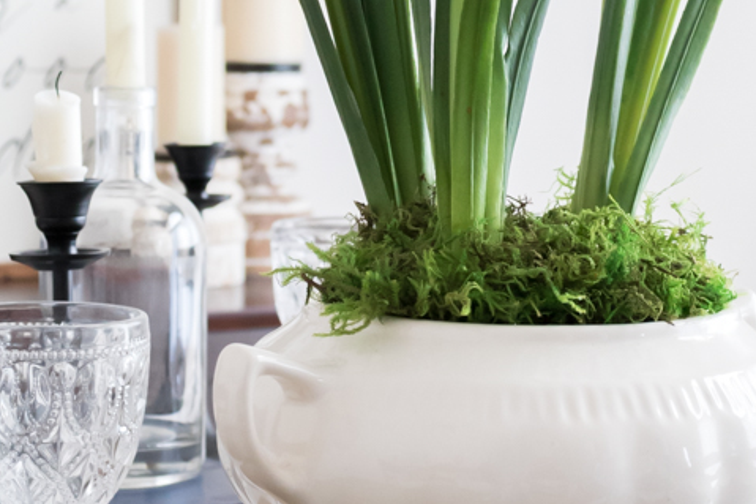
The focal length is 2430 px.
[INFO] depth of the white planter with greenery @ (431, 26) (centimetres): 108
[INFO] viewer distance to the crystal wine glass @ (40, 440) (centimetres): 113
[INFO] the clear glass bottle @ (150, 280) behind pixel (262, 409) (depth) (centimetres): 40
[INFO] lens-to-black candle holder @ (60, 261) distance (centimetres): 128
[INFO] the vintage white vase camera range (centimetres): 94
